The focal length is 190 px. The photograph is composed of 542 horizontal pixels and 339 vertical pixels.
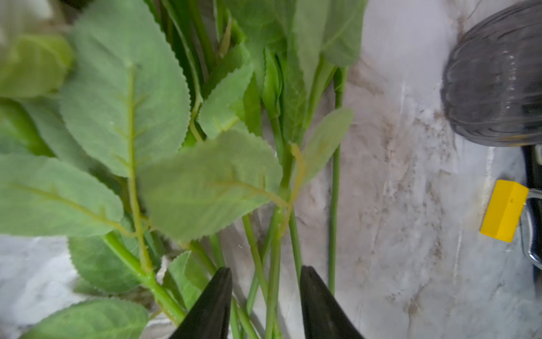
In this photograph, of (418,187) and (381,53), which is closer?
(381,53)

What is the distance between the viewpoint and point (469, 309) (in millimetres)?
229

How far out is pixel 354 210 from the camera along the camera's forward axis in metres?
0.156

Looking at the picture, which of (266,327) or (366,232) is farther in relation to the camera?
(366,232)

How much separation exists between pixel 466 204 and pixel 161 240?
0.937ft

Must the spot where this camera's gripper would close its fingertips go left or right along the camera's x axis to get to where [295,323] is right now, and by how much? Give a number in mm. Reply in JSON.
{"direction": "right", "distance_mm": 22}

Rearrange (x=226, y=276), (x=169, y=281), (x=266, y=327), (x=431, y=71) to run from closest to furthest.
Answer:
(x=226, y=276) → (x=169, y=281) → (x=266, y=327) → (x=431, y=71)

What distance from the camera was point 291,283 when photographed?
14.6 cm

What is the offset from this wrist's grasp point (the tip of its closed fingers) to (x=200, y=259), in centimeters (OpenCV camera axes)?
(-4.0, 0.0, 1.9)

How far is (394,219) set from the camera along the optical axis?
17.1 centimetres

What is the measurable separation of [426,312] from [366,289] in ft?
0.315

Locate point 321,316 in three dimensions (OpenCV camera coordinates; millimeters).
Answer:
(19, 47, 65)

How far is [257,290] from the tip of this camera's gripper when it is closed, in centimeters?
4.9

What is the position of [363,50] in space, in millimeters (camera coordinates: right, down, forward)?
(70, -80, 138)

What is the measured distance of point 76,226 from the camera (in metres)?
0.078

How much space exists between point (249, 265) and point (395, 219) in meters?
0.135

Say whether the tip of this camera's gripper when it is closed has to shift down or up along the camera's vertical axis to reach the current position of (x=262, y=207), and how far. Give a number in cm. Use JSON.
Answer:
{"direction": "up", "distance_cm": 2.5}

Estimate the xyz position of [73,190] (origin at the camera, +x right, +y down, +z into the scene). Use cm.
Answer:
(-7.3, 0.8, 7.1)

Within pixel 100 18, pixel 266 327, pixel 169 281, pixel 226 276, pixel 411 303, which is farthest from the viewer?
pixel 411 303

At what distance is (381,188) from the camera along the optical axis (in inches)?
6.34

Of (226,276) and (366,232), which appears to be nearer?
(226,276)

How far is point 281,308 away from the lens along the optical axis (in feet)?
0.479

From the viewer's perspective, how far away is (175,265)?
0.348 ft

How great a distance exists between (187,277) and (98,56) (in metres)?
0.103

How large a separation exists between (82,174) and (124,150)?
16 mm

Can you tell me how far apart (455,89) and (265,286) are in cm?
21.0

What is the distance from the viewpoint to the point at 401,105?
15.6cm
